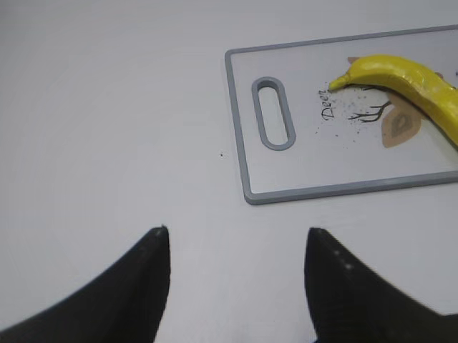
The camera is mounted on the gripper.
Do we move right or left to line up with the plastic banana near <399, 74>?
The answer is right.
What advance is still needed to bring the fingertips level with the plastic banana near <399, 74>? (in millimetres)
Around 312 mm forward.
